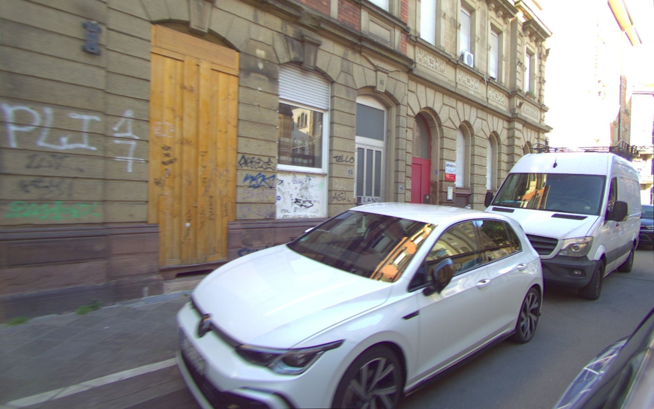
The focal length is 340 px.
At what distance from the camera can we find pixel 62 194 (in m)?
4.01

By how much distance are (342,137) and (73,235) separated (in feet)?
16.0

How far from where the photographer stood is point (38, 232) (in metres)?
3.81

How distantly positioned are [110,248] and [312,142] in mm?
4285

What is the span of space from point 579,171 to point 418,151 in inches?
180

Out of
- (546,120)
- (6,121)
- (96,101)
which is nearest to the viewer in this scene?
(6,121)

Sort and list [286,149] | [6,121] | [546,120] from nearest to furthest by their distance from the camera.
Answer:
[6,121] < [286,149] < [546,120]

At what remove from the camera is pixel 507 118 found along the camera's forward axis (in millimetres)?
12627

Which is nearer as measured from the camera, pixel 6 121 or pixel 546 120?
pixel 6 121

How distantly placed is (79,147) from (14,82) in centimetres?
86

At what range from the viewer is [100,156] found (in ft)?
14.0

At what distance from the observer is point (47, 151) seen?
155 inches

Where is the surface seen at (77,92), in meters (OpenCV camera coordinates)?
(-2.96, -1.26, 4.08)

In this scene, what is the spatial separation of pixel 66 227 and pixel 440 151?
350 inches

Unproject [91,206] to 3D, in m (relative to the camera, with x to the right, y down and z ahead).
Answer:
(-2.87, 0.07, 4.20)

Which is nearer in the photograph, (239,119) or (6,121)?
(6,121)

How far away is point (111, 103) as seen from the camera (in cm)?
442

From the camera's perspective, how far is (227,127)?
5487mm

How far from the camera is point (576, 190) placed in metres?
7.05

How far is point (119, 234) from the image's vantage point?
4445 millimetres

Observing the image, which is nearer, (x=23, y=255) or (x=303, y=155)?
(x=23, y=255)

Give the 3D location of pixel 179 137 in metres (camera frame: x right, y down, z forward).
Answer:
(-2.12, -0.90, 5.03)

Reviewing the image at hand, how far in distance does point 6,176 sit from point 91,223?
938 mm
